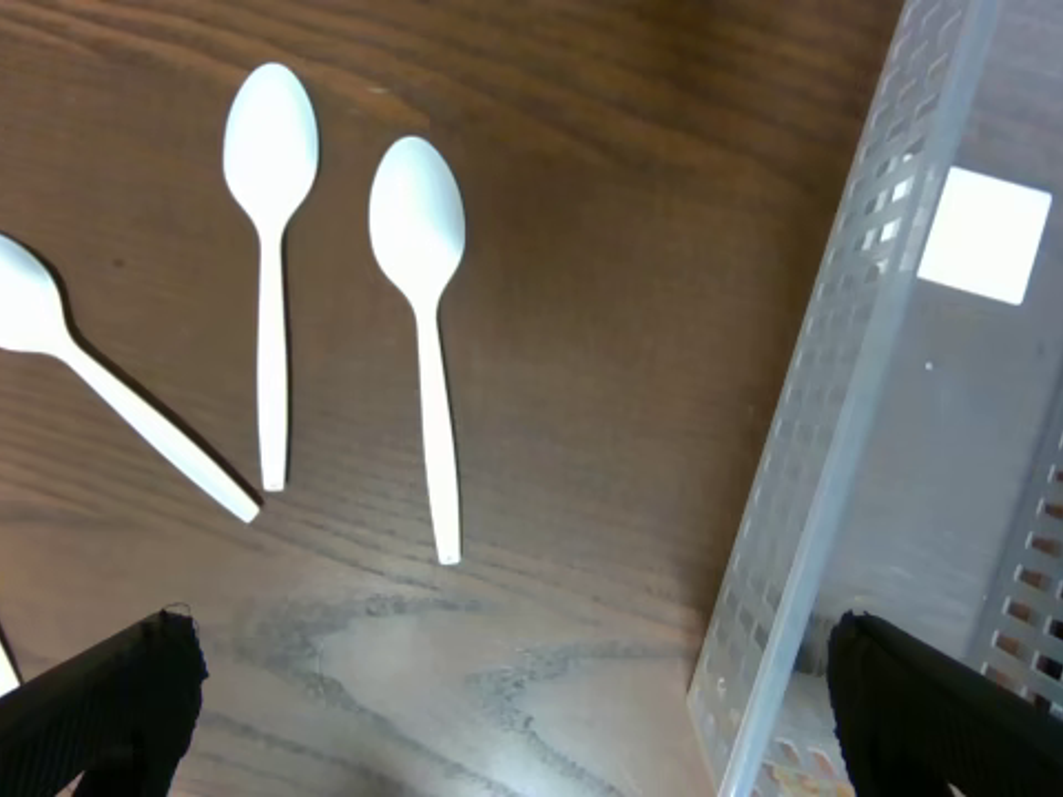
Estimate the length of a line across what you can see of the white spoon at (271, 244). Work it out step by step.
Physical span ≈ 16.8 cm
Edge pixels: (271, 65), (271, 490)
Apparent span = 490 − 65 = 425 px
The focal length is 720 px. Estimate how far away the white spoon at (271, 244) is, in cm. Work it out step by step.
Depth = focal length × physical span ÷ apparent span = 720 × 16.8 ÷ 425 = 28.5 cm
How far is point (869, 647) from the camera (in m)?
0.085
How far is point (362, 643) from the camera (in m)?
0.290
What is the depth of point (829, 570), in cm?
28.6
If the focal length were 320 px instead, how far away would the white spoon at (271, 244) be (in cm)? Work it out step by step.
Depth = focal length × physical span ÷ apparent span = 320 × 16.8 ÷ 425 = 12.6 cm
